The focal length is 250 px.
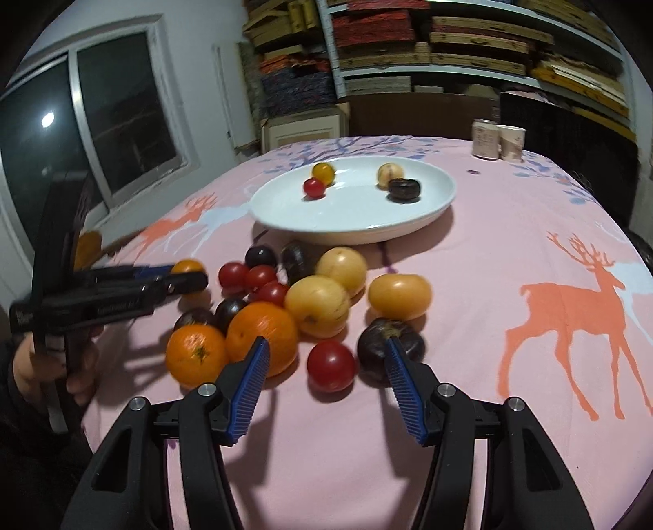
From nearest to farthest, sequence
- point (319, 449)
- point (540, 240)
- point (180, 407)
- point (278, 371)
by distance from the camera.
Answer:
point (180, 407), point (319, 449), point (278, 371), point (540, 240)

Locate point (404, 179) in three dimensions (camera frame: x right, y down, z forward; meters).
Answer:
(0.095, -0.123, 0.288)

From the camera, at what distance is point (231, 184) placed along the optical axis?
48.8 centimetres

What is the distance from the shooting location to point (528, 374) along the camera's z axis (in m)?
0.11

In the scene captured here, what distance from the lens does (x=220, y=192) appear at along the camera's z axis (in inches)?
18.02

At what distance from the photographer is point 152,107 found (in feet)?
3.07

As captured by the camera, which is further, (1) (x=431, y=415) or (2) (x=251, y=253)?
(2) (x=251, y=253)

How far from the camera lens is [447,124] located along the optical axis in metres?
1.05

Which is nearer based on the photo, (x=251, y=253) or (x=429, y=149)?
(x=251, y=253)

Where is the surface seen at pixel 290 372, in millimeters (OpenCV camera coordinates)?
(-24, 61, 153)

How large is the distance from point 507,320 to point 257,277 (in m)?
0.20

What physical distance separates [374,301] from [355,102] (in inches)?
58.33

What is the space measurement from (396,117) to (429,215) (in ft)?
4.28

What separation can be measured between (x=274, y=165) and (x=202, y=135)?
3.607 feet

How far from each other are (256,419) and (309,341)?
65 millimetres

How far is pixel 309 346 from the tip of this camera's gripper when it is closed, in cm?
4.1

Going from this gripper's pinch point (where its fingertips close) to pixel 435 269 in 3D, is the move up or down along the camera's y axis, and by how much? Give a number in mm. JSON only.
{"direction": "up", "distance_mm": 44}

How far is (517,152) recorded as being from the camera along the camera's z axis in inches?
15.51

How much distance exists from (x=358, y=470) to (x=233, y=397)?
7.8 cm

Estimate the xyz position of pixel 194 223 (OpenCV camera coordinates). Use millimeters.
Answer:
(-224, -91, 371)

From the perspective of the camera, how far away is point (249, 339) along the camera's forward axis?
133 millimetres

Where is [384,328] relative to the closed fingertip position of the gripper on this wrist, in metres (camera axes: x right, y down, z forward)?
(0.032, -0.007, 0.015)

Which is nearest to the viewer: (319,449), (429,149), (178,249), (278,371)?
(319,449)

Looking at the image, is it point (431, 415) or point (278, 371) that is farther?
point (278, 371)

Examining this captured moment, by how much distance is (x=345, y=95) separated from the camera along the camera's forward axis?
1227 mm

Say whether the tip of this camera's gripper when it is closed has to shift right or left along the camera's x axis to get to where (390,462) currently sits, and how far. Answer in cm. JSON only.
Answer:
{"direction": "right", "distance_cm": 3.0}

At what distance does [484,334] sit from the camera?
145 mm
